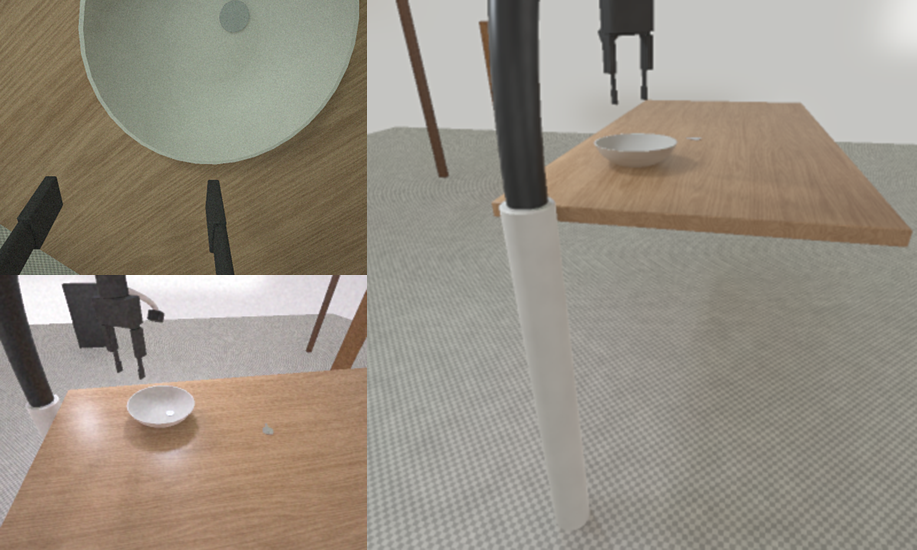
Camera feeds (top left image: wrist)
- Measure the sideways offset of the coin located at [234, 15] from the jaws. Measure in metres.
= 0.064 to the right
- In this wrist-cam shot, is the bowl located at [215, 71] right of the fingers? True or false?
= True
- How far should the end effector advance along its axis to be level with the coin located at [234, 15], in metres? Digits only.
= 0.140
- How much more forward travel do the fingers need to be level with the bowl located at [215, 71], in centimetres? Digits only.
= 14.0
